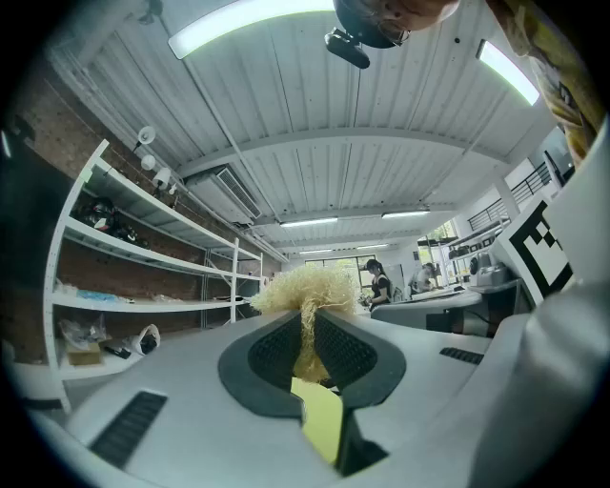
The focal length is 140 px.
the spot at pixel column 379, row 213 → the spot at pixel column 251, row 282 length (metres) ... 3.4
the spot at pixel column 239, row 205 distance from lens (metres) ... 2.4
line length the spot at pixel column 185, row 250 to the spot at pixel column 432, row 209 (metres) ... 5.1
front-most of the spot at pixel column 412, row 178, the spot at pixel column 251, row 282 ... spot at pixel column 412, row 178
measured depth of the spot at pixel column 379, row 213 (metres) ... 3.1
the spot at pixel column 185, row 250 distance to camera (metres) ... 1.8
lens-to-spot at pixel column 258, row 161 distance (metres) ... 1.9
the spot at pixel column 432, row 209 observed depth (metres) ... 2.8
